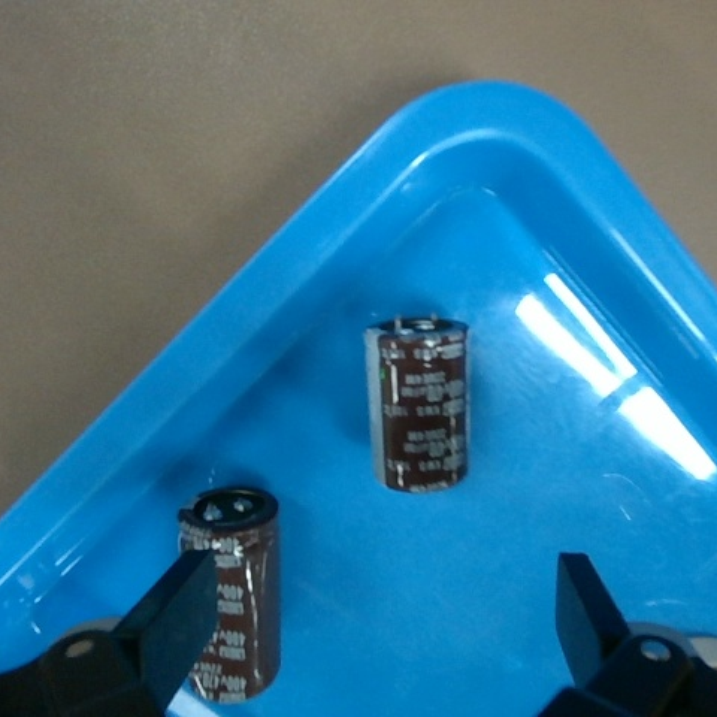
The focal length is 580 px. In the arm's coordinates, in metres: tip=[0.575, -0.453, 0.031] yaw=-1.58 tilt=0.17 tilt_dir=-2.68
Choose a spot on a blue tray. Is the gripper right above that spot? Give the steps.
Blue tray: pixel (643, 439)
Spot straight below the gripper: (385, 524)
Error right in the picture ≈ 0.089 m
Error up in the picture ≈ 0.027 m
Picture right, in the arm's axes = (cos(yaw), sin(yaw)) = (cos(-1.58), sin(-1.58)) = (-0.009, -1.000)
Picture up, in the arm's axes = (-sin(yaw), cos(yaw)) = (1.000, -0.009)
Move = error right · picture right + error up · picture up = 0.089 · (-0.009, -1.000) + 0.027 · (1.000, -0.009) = (0.026, -0.089) m
Goal = tip + move = (0.575, -0.453) + (0.026, -0.089) = (0.601, -0.542) m
Distance to move = √(0.026² + (-0.089)²) = 0.093 m
Lined up (within 0.02 m)? 0.093 ≥ 0.02, so no
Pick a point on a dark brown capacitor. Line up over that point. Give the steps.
Dark brown capacitor: pixel (416, 357)
Spot straight below the gripper: (385, 524)
Error right in the picture ≈ 0.010 m
Error up in the picture ≈ 0.064 m
Picture right, in the arm's axes = (cos(yaw), sin(yaw)) = (cos(-1.58), sin(-1.58)) = (-0.009, -1.000)
Picture up, in the arm's axes = (-sin(yaw), cos(yaw)) = (1.000, -0.009)
Move = error right · picture right + error up · picture up = 0.010 · (-0.009, -1.000) + 0.064 · (1.000, -0.009) = (0.064, -0.011) m
Goal = tip + move = (0.575, -0.453) + (0.064, -0.011) = (0.639, -0.464) m
Distance to move = √(0.064² + (-0.011)²) = 0.065 m
Lined up already (within 0.02 m)? 0.065 ≥ 0.02, so no
